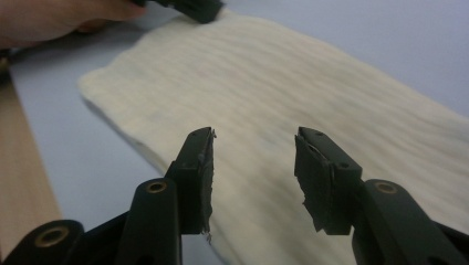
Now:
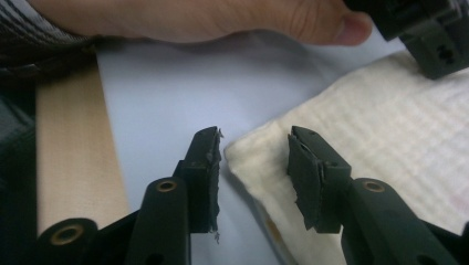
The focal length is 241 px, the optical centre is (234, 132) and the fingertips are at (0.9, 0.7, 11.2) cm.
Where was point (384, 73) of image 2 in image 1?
[170, 26]
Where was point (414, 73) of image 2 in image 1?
[192, 23]
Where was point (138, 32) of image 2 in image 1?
[18, 38]
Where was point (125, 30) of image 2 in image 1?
[12, 39]
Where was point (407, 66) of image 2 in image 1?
[187, 20]
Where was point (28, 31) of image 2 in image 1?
out of view
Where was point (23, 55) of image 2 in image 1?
out of view
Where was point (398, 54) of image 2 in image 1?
[180, 14]
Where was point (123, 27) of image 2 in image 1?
[8, 37]
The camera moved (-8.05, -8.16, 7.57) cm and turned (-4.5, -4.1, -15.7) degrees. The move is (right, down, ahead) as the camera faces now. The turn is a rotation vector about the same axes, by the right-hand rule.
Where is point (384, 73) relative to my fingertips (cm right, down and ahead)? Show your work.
In image 1: (170, 26)
Lens distortion: small
Without the rotation = (170, 26) rotated by (4.5, 4.1, 15.7) degrees = (220, -7)
Parallax in x = 220 - 384 = -164 px
Pixels from centre = 220 - 234 = -14 px
Depth = (focal length × move right - pixels from centre × move ahead) / parallax = (241 × (-8.05) - (-14) × 7.57) / (-164) = (-1940.05 - (-105.98)) / (-164) = -1834.07 / (-164) = 11.2 cm
Right of the camera = (x - centre x) × depth / focal length = (384 - 234) × 11.2 / 241 = 7.0 cm
Down from the camera = (y - centre y) × depth / focal length = (73 - 132) × 11.2 / 241 = -2.7 cm
From the fingertips = (right, down, depth) - fingertips = (7.0, -2.7, 11.2) - (0.9, 0.7, 11.2) = (6.1, -3.4, 0.0) cm
Between the fingers? no
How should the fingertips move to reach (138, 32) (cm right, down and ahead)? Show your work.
In image 1: (18, 38)
Lens distortion: small
Without the rotation = (18, 38) rotated by (4.5, 4.1, 15.7) degrees = (74, -31)
Parallax in x = 74 - 138 = -64 px
Pixels from centre = 74 - 234 = -160 px
Depth = (focal length × move right - pixels from centre × move ahead) / parallax = (241 × (-8.05) - (-160) × 7.57) / (-64) = (-1940.05 - (-1211.2)) / (-64) = -728.85 / (-64) = 11.4 cm
Right of the camera = (x - centre x) × depth / focal length = (138 - 234) × 11.4 / 241 = -4.5 cm
Down from the camera = (y - centre y) × depth / focal length = (32 - 132) × 11.4 / 241 = -4.7 cm
From the fingertips = (right, down, depth) - fingertips = (-4.5, -4.7, 11.4) - (0.9, 0.7, 11.2) = (-5.4, -5.4, 0.2) cm
Between the fingers? no
